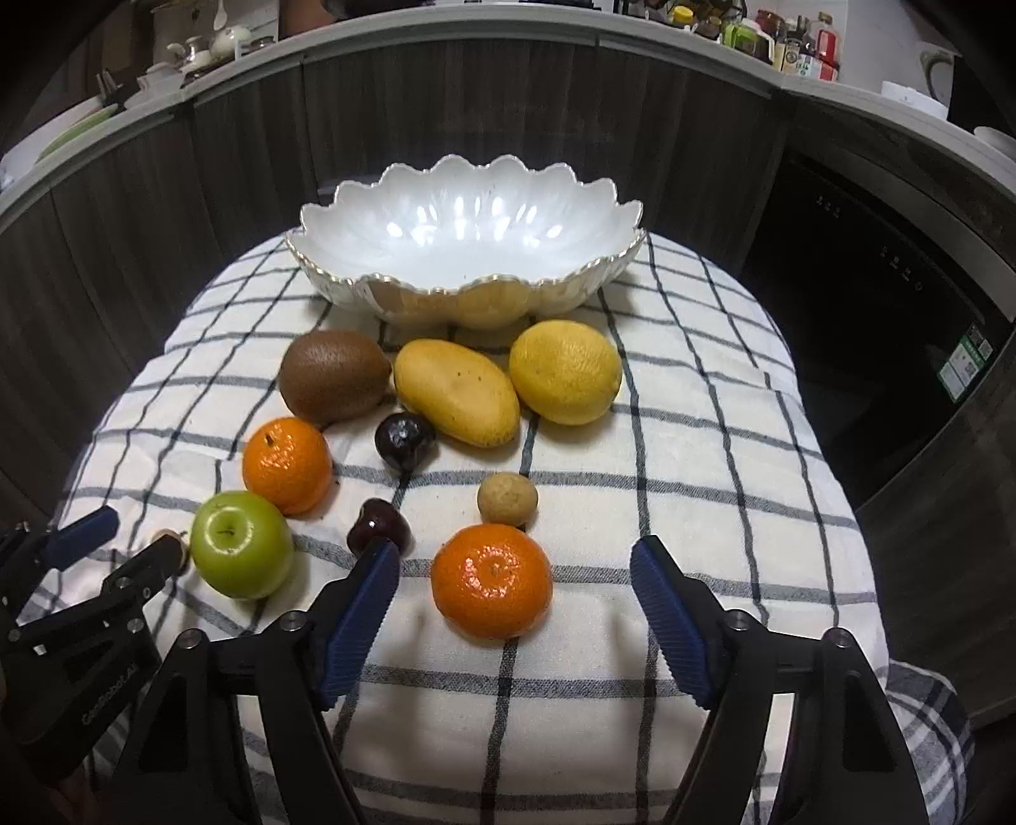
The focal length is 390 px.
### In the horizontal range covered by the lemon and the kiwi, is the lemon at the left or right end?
right

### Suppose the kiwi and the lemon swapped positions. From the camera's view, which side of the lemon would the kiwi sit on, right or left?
right

